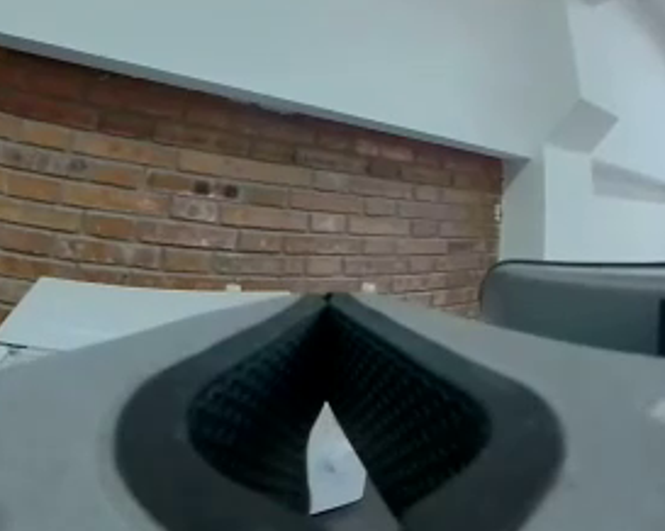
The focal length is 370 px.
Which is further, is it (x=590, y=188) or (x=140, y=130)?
(x=590, y=188)

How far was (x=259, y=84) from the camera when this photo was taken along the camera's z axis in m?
0.724

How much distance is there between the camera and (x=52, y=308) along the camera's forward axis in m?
0.420

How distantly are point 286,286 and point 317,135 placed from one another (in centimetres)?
41.4

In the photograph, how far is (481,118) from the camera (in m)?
1.095

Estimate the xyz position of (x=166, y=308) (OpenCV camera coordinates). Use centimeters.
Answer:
(-23.9, 7.2, 53.7)

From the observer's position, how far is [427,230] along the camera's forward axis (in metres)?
1.207

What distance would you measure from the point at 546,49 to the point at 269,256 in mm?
1243

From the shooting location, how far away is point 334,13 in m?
0.775

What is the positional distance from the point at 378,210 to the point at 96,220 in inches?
29.61

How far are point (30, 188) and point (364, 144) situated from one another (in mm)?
864

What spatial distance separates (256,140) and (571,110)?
1083 millimetres

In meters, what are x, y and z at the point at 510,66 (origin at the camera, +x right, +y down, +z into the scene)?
(0.688, -0.695, 1.153)

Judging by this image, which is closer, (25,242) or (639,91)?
(25,242)

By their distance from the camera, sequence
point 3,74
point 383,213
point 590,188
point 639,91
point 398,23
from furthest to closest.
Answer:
point 639,91 → point 590,188 → point 383,213 → point 398,23 → point 3,74

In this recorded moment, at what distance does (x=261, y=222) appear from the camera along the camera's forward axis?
928 mm

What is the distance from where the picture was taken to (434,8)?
36.66 inches

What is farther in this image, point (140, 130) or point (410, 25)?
point (410, 25)

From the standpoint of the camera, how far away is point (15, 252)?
66.9 centimetres

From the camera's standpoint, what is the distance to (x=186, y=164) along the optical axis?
0.806 metres

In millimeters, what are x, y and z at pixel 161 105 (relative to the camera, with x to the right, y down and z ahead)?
(-403, -345, 745)

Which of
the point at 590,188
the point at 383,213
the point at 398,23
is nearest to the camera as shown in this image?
the point at 398,23

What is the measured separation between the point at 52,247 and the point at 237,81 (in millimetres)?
549
